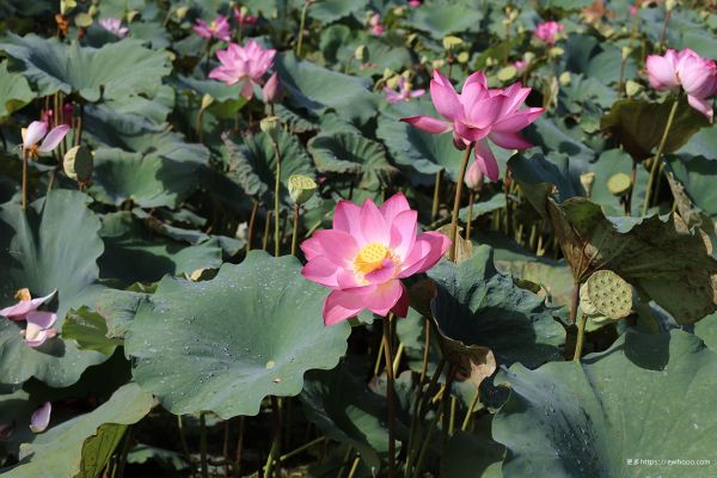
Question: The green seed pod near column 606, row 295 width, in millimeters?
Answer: 84 millimeters

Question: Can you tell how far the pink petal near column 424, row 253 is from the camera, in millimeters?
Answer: 2001 millimeters

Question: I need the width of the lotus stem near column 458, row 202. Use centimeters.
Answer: 1.0 centimeters

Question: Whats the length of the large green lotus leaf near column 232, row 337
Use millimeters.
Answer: 364 millimeters

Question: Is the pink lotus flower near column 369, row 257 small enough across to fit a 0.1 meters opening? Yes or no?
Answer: No

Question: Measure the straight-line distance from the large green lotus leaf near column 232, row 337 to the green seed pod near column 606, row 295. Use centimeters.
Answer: 64.2 centimeters

